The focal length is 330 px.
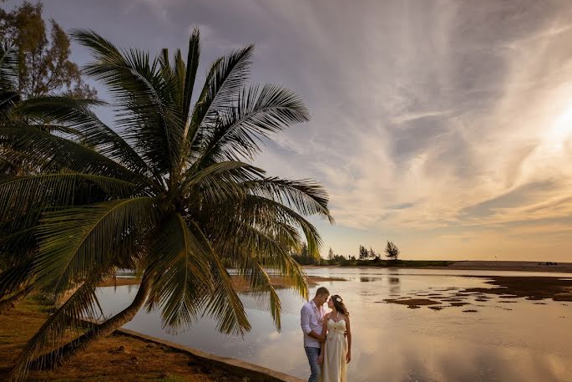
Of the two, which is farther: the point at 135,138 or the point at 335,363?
the point at 135,138

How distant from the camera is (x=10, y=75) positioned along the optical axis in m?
11.4

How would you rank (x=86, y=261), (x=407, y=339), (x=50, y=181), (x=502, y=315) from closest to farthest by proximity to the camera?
(x=86, y=261) → (x=50, y=181) → (x=407, y=339) → (x=502, y=315)

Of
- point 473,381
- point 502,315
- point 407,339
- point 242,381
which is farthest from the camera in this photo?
point 502,315

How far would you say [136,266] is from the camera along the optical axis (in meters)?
8.34

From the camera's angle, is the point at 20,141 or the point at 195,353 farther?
the point at 195,353

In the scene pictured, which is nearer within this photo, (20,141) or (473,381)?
(20,141)

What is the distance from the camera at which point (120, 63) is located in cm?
712

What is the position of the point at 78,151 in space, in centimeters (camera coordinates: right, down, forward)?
(-404, -77, 669)

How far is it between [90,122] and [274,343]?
947cm

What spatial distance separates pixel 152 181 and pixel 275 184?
107 inches

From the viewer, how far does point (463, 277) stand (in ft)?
186

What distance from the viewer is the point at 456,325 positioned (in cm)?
1583

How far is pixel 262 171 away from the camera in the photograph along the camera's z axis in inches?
273

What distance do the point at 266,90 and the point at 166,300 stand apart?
484 centimetres

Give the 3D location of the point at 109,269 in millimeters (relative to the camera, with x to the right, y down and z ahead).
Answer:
(-3736, 1666, 7238)

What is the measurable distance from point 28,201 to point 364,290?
1266 inches

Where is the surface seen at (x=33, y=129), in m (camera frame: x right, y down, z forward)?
(-4.71, -1.16, 6.42)

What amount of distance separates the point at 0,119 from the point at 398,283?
41.9 meters

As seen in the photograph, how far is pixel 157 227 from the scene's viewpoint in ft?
22.5

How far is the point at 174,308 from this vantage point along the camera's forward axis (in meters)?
4.78

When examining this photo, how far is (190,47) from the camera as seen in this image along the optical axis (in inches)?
328

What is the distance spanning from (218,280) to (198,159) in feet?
9.59
